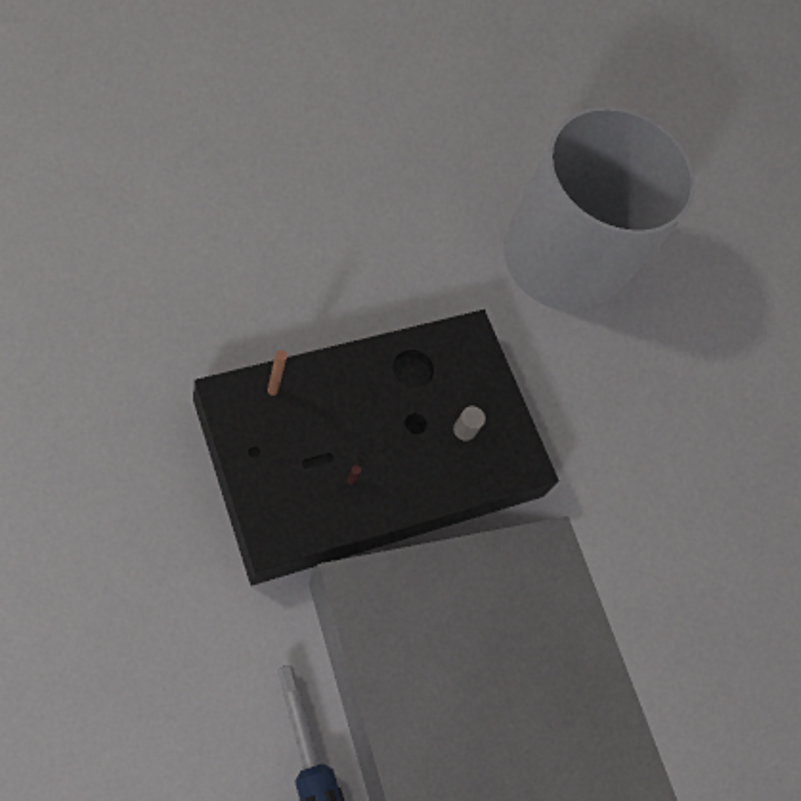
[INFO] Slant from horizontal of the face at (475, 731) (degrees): 14
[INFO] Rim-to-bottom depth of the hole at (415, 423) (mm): 10
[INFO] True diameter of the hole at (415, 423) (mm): 10
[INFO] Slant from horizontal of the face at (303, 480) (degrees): 0
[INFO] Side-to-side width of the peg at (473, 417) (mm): 10
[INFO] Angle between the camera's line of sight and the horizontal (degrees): 64
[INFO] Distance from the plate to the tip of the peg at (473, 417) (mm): 14
